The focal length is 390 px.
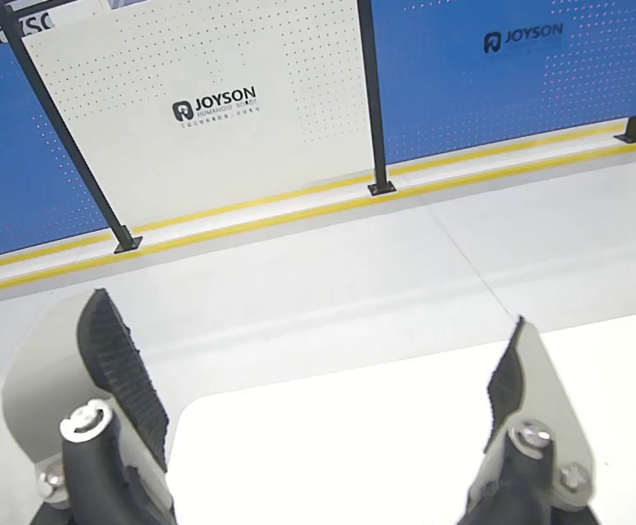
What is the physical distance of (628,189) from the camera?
1.728 metres

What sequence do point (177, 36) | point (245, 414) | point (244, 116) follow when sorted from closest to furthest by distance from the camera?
point (245, 414), point (177, 36), point (244, 116)

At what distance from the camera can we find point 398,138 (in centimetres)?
205.3

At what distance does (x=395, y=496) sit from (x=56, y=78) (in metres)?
2.112

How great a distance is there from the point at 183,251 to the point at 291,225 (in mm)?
565

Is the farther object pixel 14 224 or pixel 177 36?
pixel 14 224

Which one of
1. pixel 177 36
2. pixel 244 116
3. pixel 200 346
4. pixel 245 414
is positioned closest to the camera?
pixel 245 414

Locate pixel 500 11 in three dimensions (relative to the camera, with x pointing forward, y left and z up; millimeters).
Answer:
(1789, -806, 1109)

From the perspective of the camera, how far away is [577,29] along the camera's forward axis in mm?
1844

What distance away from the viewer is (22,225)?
6.646 ft

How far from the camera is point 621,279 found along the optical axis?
132.2cm

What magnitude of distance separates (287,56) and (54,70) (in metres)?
0.997

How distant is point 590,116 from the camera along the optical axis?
2079 millimetres

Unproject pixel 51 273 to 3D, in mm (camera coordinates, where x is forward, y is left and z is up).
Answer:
(2042, 1392, -57)

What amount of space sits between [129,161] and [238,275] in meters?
0.813

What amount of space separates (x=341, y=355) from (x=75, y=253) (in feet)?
5.514

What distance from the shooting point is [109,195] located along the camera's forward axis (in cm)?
206.7

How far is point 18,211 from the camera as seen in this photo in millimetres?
1990

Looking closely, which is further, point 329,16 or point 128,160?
point 128,160

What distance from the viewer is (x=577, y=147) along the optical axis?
208.9cm

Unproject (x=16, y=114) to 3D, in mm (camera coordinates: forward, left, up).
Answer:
(1769, 1330, 657)

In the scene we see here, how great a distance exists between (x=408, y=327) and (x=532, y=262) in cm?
56.8
